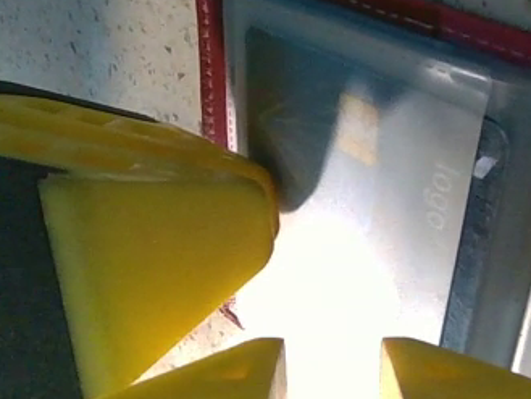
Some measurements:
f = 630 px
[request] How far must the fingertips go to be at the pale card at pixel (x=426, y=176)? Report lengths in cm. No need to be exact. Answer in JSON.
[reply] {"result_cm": 3}
